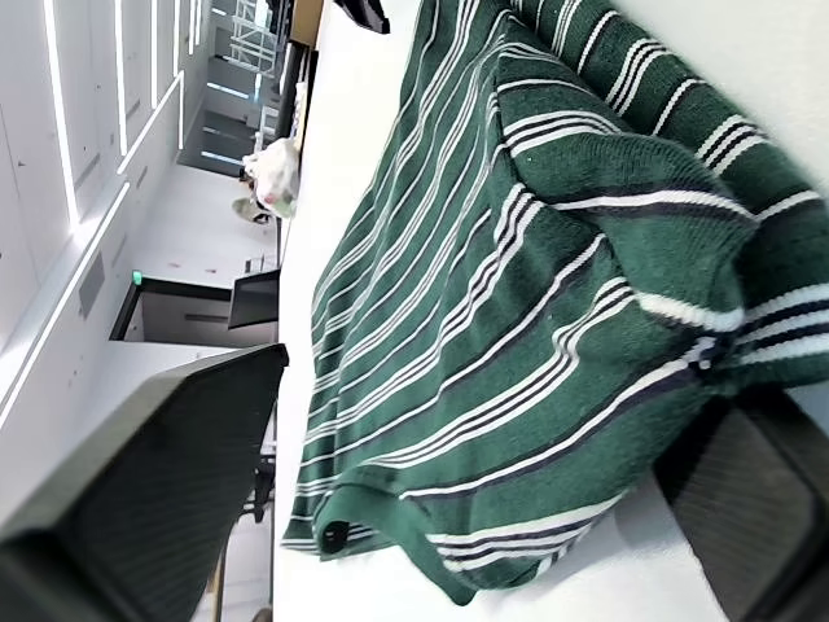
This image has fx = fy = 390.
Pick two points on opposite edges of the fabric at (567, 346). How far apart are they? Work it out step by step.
Real size ≈ 15.9 cm
Opposite edges: (489, 587), (665, 48)
Size in the image = √((665 - 489)² + (587 - 48)²) = 567 px
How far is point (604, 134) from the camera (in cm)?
8.9
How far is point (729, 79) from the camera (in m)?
0.09
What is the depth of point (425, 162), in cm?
23.5
